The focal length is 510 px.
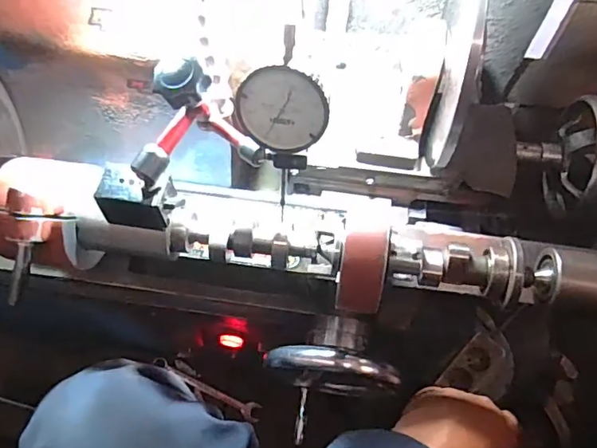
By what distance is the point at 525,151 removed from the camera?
21.20 inches

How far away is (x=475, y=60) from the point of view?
14.02 inches

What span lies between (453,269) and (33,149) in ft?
1.587

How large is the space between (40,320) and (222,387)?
1.294ft

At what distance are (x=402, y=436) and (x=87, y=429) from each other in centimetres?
22.5

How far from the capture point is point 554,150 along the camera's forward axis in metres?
0.538

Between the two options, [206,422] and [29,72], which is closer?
[206,422]

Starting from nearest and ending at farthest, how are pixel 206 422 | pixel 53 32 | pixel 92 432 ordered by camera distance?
1. pixel 92 432
2. pixel 206 422
3. pixel 53 32

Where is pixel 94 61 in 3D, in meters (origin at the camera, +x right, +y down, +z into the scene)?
(-0.189, -0.150, 0.474)

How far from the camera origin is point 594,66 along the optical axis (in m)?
0.799

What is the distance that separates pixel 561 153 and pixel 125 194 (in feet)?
1.434

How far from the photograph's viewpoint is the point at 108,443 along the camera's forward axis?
0.360m

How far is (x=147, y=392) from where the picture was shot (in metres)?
0.393

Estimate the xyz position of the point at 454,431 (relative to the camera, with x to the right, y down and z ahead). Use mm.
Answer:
(112, 149, 367)

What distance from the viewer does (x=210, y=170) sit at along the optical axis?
564mm

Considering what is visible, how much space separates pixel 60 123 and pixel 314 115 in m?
0.386

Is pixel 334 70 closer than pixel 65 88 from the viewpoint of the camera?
No

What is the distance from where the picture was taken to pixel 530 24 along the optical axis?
70.6cm

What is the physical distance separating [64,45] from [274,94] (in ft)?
0.874

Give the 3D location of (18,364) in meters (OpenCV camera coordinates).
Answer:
(-0.549, 0.276, 1.005)

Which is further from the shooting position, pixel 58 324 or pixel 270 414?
pixel 58 324

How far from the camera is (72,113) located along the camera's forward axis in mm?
550

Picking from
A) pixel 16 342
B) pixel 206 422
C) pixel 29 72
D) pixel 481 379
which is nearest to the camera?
pixel 206 422
